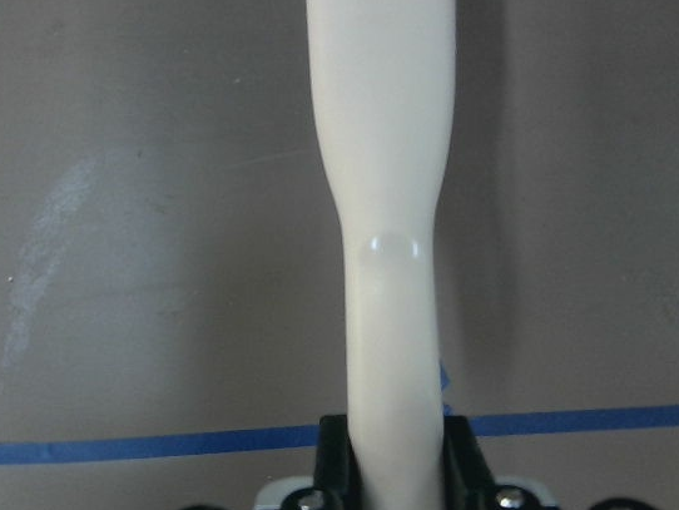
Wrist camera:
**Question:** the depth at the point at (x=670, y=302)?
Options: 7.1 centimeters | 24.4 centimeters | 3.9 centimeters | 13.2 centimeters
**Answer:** 24.4 centimeters

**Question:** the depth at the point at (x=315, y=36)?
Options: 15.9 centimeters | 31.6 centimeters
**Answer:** 15.9 centimeters

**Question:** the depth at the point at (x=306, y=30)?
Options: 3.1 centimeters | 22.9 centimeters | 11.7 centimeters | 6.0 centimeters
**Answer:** 22.9 centimeters

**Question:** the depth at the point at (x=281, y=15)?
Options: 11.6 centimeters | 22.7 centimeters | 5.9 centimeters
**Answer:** 22.7 centimeters

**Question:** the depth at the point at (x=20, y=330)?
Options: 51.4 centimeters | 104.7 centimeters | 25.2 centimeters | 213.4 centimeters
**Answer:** 25.2 centimeters

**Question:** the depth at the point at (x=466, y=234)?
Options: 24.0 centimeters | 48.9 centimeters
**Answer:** 24.0 centimeters

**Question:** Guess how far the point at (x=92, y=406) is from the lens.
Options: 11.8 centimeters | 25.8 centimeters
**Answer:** 25.8 centimeters

